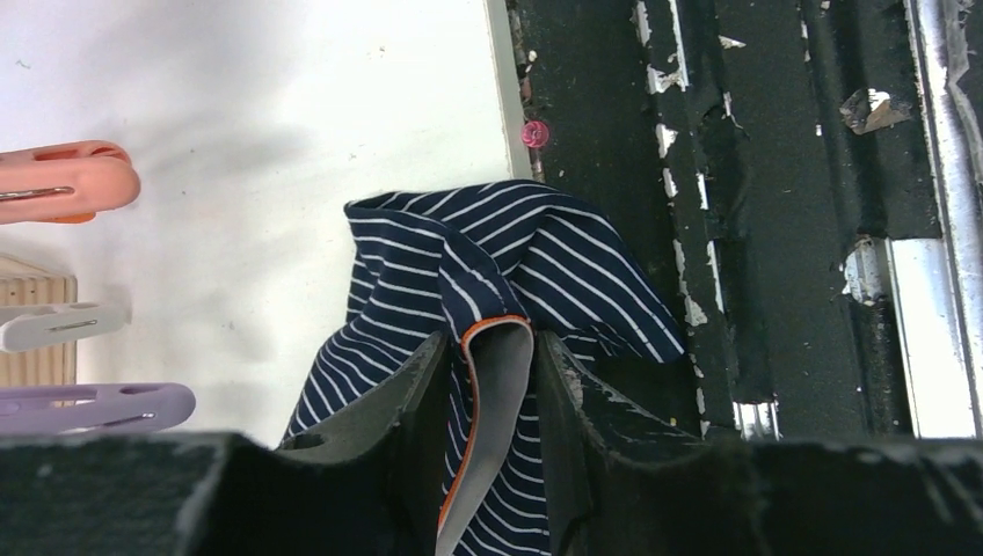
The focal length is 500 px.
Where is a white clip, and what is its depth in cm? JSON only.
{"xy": [35, 324], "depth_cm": 21.9}
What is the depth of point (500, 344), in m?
0.149
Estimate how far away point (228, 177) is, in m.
0.226
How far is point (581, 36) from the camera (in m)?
0.166
